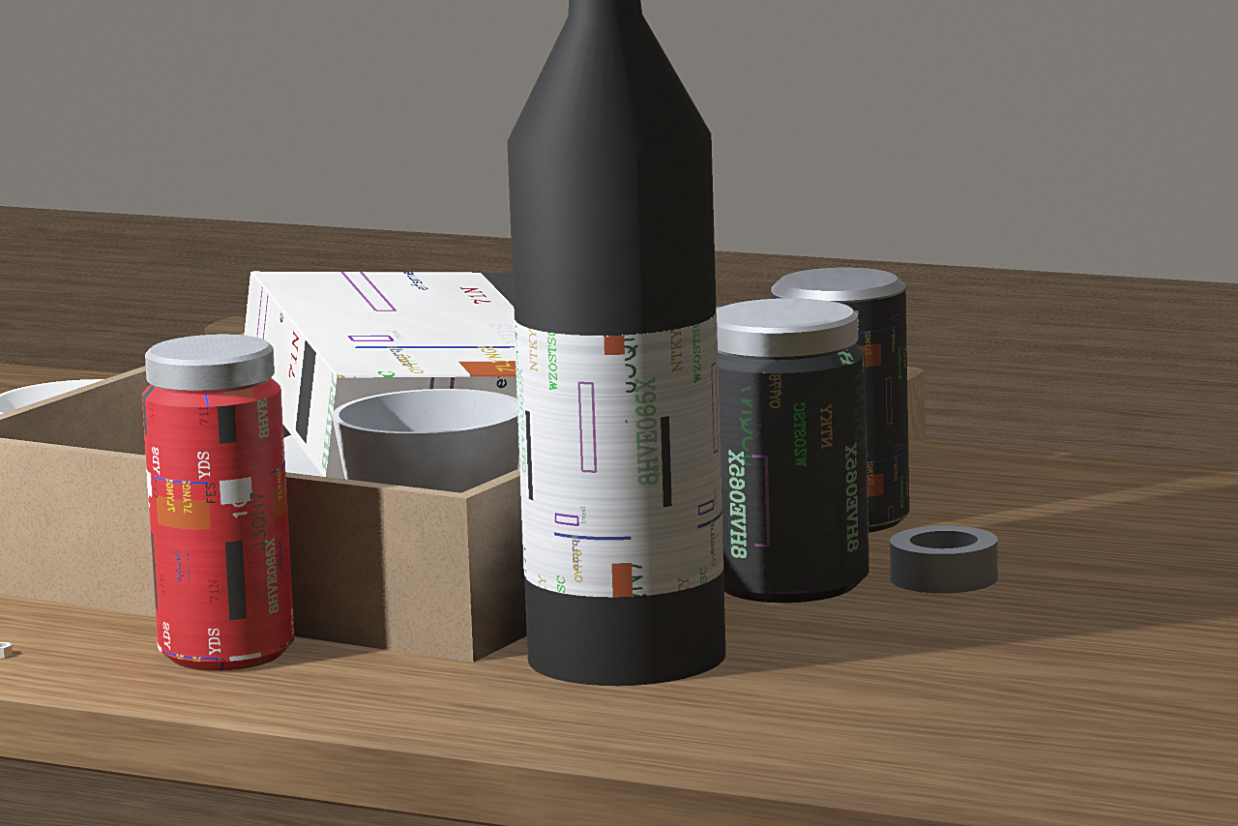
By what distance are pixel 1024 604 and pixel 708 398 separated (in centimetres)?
20.5

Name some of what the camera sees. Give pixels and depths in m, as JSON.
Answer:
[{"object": "jar", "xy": [792, 450], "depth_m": 1.821}]

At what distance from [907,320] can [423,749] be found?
4.733 m

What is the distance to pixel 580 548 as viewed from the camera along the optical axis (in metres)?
1.716

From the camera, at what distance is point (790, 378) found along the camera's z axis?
181.3cm

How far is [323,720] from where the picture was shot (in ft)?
5.554

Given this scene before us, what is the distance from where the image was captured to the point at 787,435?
5.968ft

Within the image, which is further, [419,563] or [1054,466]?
[1054,466]

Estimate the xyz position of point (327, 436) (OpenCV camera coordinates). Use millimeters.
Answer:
(-141, 11, 1923)

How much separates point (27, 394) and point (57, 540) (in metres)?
0.310

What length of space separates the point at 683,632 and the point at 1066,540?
28.1cm

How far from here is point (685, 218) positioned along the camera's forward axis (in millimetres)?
1692

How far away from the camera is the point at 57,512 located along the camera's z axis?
1874 mm

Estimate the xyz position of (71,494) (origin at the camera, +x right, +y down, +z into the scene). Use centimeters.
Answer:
(-25.6, 3.8, 186.7)

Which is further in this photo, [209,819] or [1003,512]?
[209,819]

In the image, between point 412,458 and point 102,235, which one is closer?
point 412,458

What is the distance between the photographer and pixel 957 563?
1.847 metres

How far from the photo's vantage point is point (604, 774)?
1613mm
